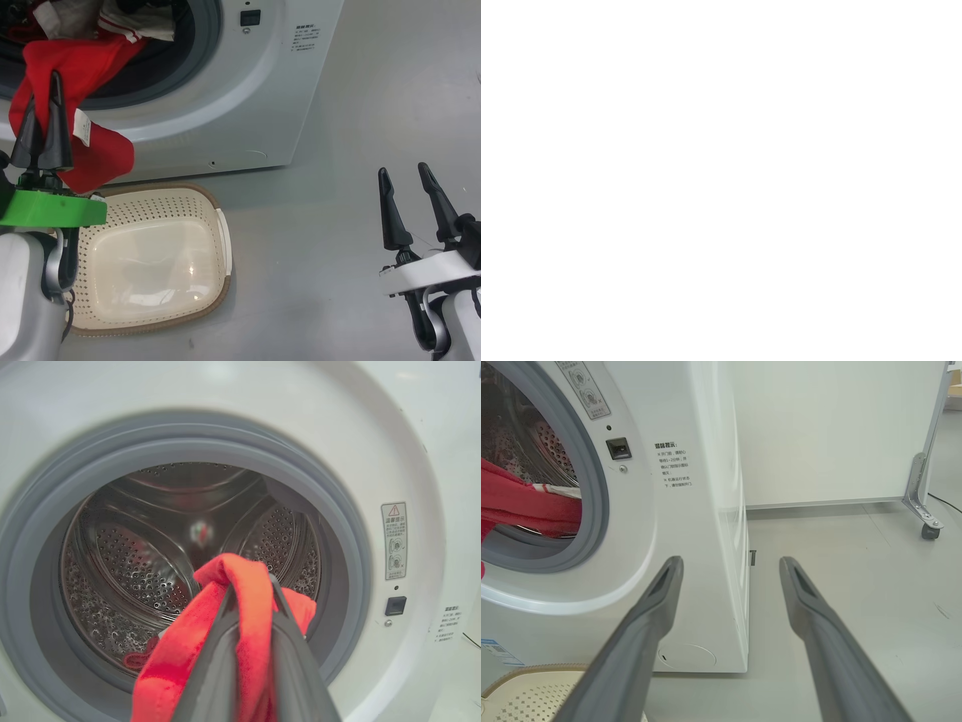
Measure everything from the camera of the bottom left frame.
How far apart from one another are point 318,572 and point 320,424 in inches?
5.63

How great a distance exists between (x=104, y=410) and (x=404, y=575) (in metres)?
0.280

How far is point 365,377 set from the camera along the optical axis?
15.8 cm

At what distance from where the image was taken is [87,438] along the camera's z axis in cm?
15.3

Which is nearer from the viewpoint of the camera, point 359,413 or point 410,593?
point 359,413

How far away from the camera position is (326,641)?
0.815 ft

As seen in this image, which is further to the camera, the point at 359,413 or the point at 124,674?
the point at 124,674

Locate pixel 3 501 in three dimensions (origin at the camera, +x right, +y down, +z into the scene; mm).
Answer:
(-153, -26, 157)

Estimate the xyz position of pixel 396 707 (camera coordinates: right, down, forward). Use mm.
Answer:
(173, 185, 263)

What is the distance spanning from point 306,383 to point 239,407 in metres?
0.048

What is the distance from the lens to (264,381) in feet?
0.507

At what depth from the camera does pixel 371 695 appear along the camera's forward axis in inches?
10.59

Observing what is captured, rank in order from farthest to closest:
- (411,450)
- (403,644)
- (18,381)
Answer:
(403,644) → (411,450) → (18,381)

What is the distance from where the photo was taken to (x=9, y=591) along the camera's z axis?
0.572 ft

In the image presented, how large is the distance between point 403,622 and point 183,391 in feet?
0.944

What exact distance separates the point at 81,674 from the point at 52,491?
7.37 inches

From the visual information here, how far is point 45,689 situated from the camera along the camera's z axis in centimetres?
20.7

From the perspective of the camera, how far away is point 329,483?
7.33 inches

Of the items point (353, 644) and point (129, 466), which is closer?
point (129, 466)

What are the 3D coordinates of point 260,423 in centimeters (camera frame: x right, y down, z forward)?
(1.4, -8.1, 16.7)

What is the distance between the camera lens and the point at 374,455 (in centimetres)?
18.9

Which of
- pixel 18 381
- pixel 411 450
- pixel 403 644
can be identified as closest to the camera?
pixel 18 381

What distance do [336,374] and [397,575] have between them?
18.4cm
